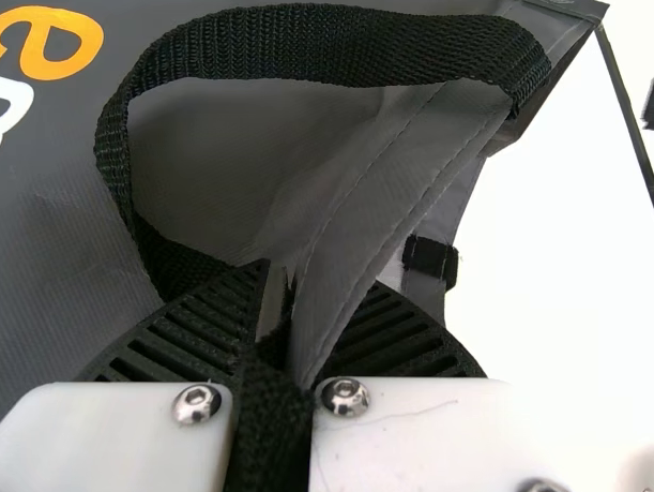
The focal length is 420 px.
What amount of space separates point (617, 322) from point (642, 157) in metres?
0.211

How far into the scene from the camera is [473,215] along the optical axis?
361mm

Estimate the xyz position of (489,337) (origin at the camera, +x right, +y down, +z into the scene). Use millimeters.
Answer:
(128, 71, 329)

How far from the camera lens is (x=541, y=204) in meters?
0.385

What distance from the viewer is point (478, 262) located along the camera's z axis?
35.0cm

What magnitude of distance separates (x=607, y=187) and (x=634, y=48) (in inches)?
8.06

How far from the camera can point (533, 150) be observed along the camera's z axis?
40.3 centimetres

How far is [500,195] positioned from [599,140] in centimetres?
15.5

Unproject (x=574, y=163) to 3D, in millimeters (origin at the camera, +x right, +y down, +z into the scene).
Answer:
(247, -82, 413)

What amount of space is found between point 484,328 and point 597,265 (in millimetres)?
136

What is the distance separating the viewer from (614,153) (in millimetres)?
433

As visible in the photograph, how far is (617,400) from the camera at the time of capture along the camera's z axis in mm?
335

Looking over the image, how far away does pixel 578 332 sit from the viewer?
1.134ft

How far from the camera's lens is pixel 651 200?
0.425 meters

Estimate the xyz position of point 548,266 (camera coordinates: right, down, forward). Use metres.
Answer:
(0.193, 0.018, 0.363)

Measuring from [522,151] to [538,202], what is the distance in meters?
0.051

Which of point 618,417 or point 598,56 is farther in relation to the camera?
point 598,56

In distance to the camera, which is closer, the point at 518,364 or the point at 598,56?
the point at 518,364

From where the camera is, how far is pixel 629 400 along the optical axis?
33.8 cm

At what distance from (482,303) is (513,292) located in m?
0.031
